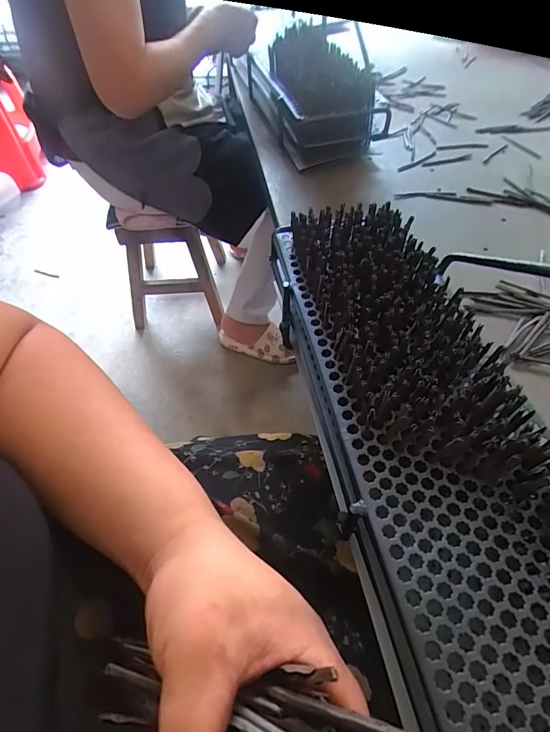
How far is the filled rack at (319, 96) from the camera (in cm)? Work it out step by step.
Edges: (279, 32), (356, 156)
Physical size ~ 28.4 cm
Size in the image = sqrt((356 - 279)**2 + (156 - 32)**2) = 146 px
Focal length ~ 400 px
Depth = focal length * physical size / size in the image = 400 * 28.4 / 146 = 77.8 cm
